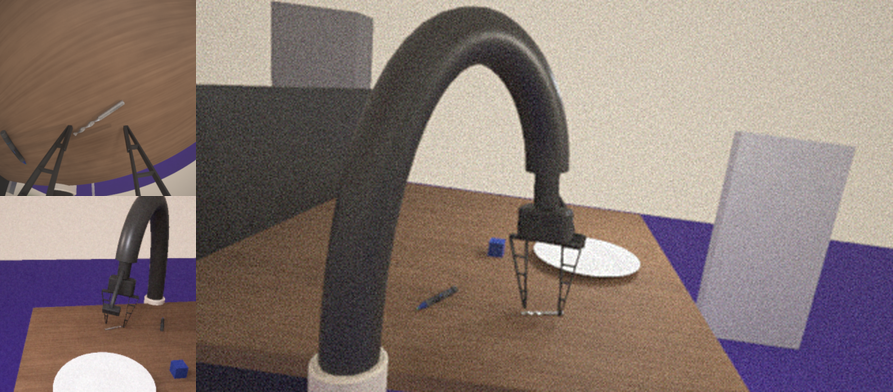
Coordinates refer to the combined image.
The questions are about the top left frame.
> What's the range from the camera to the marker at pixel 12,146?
roughly 14.4 centimetres
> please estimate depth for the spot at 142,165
roughly 19.5 centimetres
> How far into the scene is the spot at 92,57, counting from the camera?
roughly 9.6 centimetres
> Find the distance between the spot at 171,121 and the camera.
roughly 13.8 centimetres
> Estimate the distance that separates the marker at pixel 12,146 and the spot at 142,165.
roughly 26.4 centimetres
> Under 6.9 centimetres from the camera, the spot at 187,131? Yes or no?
no
